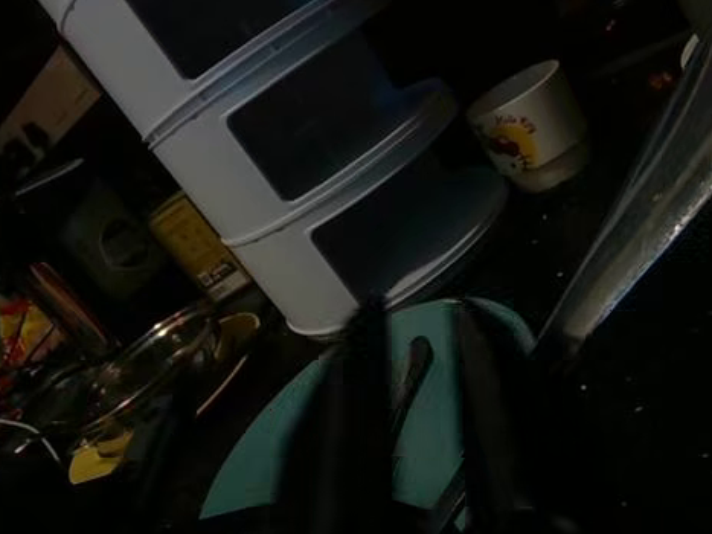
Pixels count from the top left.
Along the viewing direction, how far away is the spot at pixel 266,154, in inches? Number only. 17.3
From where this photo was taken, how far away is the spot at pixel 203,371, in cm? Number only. 54.8
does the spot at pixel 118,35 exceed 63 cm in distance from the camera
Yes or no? no
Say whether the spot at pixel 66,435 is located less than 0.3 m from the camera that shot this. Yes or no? no
